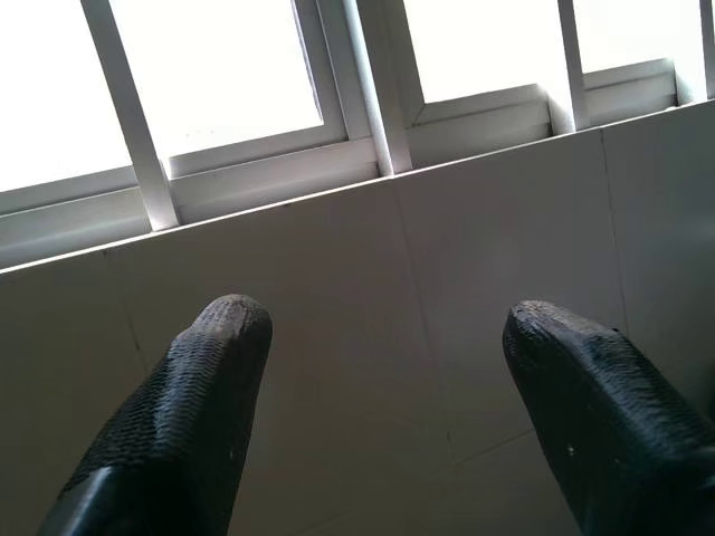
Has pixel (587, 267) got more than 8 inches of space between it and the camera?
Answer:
Yes
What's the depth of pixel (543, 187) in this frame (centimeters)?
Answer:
35.2 centimeters
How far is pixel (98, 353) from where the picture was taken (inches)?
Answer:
10.6 inches
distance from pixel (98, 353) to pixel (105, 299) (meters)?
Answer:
0.032 meters
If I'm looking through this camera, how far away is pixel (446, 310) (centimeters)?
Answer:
33.8 centimeters
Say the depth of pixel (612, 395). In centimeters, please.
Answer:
6.5 centimeters
